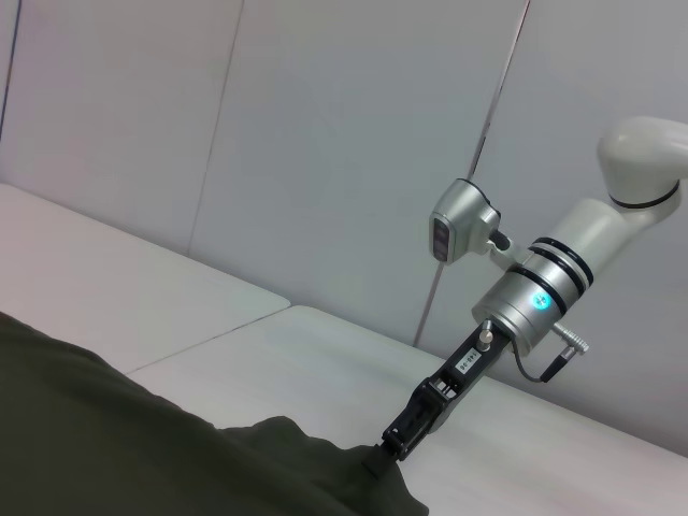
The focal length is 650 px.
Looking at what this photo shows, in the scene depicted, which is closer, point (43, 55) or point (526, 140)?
point (526, 140)

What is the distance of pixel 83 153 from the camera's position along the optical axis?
997mm

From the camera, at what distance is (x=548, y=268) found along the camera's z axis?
52.9 cm

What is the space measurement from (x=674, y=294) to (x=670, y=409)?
135mm

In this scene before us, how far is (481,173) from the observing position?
80.2cm

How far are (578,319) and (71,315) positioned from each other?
1.863 feet

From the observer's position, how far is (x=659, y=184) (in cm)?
51.8

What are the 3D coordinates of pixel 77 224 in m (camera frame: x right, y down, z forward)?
(-0.380, -0.055, 0.969)

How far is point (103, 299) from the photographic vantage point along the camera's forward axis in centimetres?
72.7

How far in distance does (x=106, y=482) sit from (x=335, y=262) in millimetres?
500

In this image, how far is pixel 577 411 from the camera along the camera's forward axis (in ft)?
2.620

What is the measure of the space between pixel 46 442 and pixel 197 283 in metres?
0.418

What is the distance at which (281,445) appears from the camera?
1.684 ft

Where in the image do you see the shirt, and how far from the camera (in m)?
(109, 430), 0.485 m

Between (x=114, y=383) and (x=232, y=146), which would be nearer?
(x=114, y=383)

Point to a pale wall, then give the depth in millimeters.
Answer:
(321, 128), 866 millimeters

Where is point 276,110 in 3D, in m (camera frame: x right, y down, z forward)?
(-0.081, -0.204, 0.884)

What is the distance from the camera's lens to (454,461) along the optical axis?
1.910 feet

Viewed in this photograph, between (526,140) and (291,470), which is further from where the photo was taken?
(526,140)
